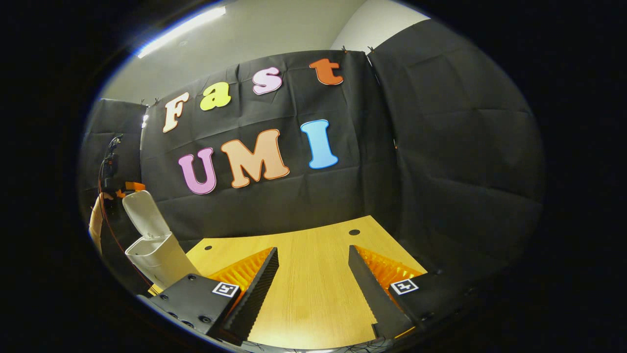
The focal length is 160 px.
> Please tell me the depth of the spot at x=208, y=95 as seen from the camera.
Approx. 82.8cm
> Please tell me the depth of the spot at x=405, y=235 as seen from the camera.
Approx. 107.1cm
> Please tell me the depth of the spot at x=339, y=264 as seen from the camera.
Approx. 60.2cm
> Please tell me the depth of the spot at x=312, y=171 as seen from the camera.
Approx. 98.5cm
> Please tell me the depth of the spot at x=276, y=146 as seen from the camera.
Approx. 94.3cm
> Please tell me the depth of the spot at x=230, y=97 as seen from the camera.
Approx. 85.0cm
